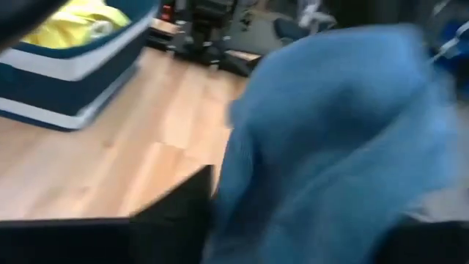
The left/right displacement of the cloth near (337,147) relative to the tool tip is 23mm right.
